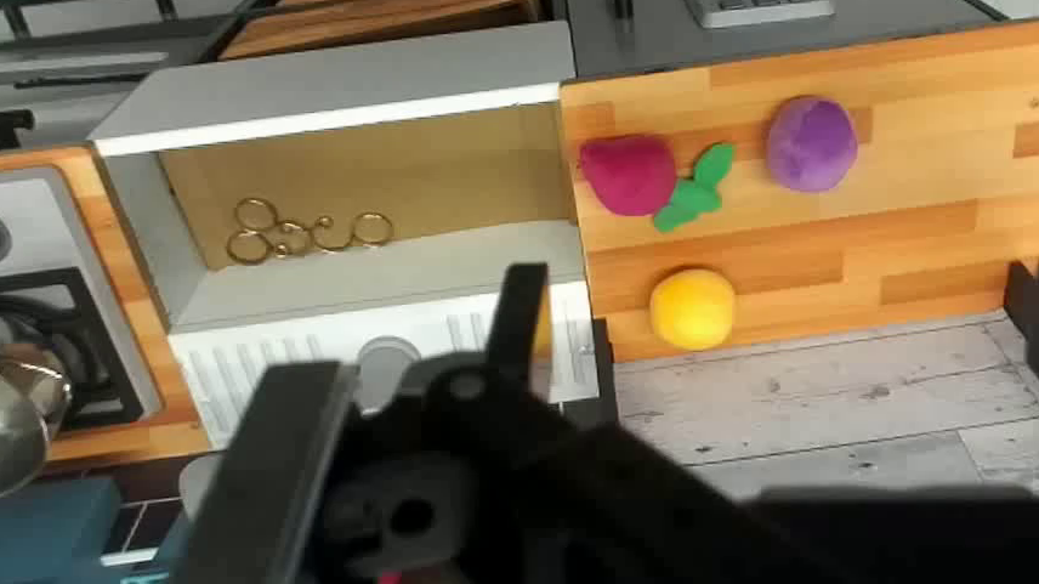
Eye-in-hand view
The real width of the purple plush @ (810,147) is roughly six centimetres.
